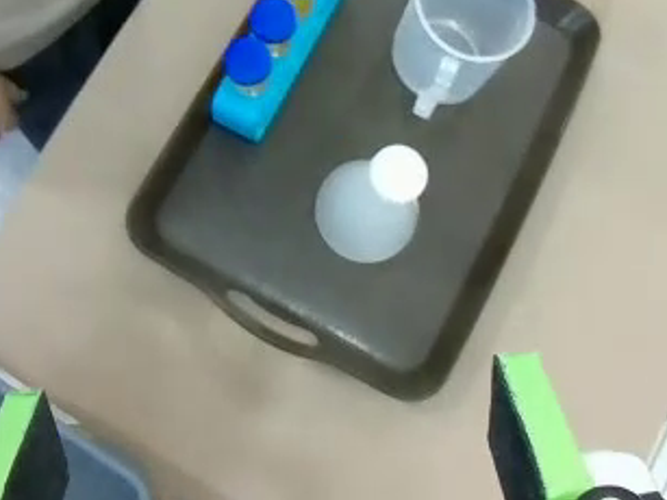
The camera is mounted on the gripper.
1. What's the 3D distance the point at (476,66) to the point at (466,64)?
1.1 centimeters.
2. Estimate how far from the lens the point at (411,81) is.
65.0 centimeters.
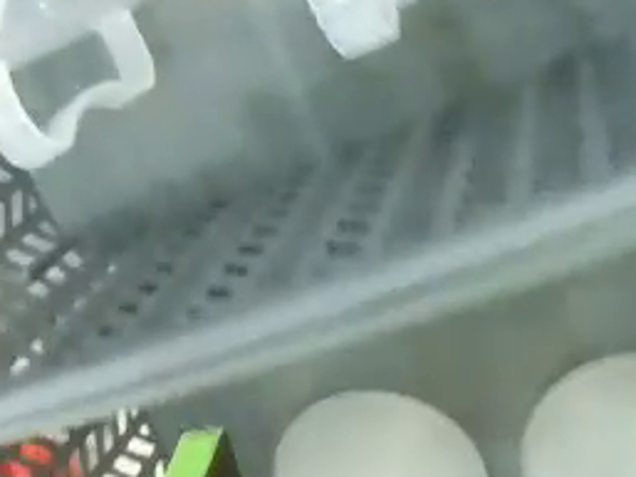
3. What's the 3D distance the point at (577,300) to the point at (70,475)?
19.7 centimeters.
4. Estimate how far from the lens the point at (518,396) is.
32.4 centimeters.
